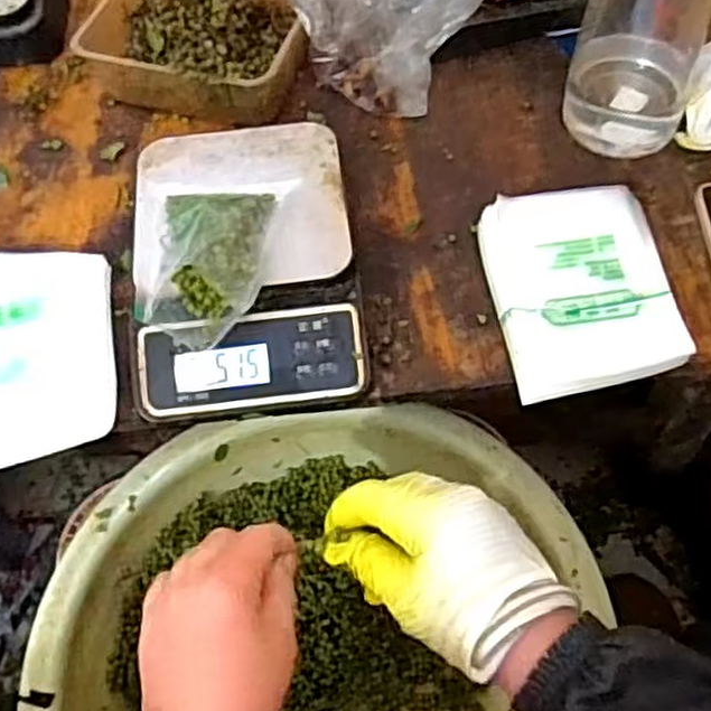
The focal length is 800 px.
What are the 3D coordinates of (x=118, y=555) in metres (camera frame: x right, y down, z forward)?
(-0.171, 0.144, 0.595)

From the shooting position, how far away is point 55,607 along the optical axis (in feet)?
1.847

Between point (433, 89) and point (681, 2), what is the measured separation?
0.711ft

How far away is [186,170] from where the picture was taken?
1.849ft

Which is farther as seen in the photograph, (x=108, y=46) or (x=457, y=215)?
(x=108, y=46)

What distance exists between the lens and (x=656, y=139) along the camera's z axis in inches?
24.28

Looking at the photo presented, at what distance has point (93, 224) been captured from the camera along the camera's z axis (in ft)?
2.022

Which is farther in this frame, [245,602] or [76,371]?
[76,371]

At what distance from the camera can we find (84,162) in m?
0.646

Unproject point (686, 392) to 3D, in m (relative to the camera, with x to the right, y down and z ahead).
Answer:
(0.271, 0.029, 0.644)

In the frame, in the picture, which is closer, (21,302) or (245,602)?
(245,602)

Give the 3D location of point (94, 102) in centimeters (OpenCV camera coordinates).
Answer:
(-22.3, -21.9, 68.6)

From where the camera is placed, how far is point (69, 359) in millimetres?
548

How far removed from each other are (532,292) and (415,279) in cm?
8.5

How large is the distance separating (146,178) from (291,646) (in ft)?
1.096

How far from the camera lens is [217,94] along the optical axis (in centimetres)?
61.8

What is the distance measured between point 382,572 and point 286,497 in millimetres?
271

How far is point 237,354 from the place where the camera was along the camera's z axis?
527mm

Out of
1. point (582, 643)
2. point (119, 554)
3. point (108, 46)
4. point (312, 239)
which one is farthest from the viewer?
point (108, 46)

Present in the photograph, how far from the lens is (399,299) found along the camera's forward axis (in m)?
0.567

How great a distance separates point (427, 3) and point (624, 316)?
0.263m

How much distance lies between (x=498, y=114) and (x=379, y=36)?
0.384ft

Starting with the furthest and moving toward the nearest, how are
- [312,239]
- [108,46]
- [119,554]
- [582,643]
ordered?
[108,46] → [119,554] → [312,239] → [582,643]
